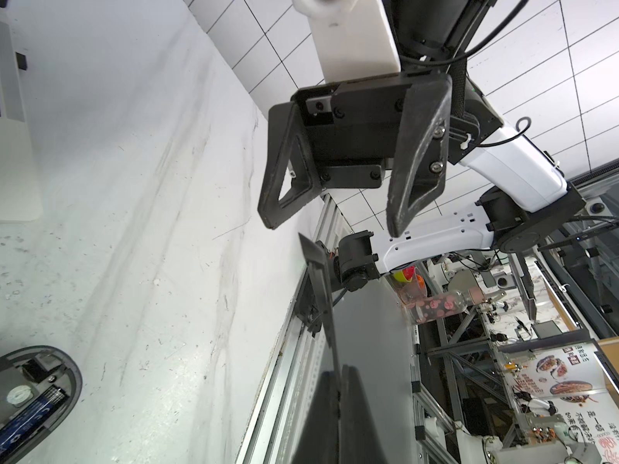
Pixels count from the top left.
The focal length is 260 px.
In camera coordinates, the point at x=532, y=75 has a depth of 53 centimetres.
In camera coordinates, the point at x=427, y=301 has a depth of 87 centimetres.
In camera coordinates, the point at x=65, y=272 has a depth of 25 centimetres.
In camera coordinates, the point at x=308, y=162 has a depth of 17 centimetres.
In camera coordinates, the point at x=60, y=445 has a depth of 21 centimetres.
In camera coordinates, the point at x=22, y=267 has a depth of 23 centimetres.
